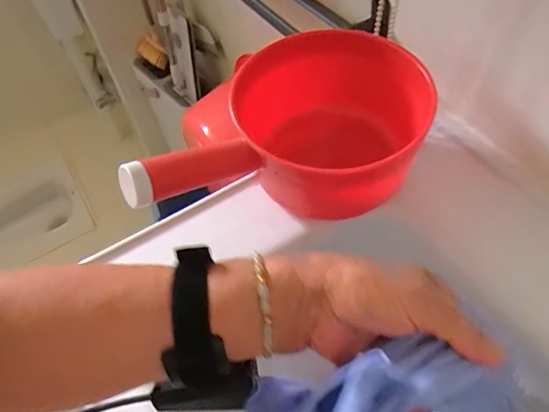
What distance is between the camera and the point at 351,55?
49.5 cm

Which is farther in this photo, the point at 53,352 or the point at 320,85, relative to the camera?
the point at 320,85

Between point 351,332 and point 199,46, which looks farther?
point 199,46

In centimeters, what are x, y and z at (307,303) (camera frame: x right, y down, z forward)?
(2.0, 5.8, 26.9)

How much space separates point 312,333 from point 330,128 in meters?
0.330

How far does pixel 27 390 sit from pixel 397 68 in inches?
17.94

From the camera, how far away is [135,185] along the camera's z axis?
1.119 ft

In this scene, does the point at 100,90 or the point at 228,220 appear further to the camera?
the point at 100,90

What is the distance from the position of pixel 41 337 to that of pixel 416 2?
1.446 ft

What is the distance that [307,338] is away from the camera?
274mm

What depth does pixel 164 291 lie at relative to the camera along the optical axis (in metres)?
0.259

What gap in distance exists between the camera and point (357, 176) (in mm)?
385

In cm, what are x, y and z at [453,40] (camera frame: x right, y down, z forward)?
(18.7, -17.3, 47.0)

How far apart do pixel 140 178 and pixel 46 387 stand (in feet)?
0.507

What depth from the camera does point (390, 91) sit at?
0.524 meters

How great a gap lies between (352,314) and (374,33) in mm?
323

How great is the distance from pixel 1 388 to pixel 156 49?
134.2 centimetres

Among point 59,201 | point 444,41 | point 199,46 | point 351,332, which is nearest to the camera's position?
point 351,332

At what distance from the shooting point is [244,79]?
0.474m

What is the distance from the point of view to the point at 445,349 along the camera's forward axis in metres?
0.260

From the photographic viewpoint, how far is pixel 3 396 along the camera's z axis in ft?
0.772

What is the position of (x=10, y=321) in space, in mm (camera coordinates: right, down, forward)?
(-134, 59, 228)

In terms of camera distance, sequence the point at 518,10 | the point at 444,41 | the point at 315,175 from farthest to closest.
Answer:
the point at 444,41, the point at 518,10, the point at 315,175
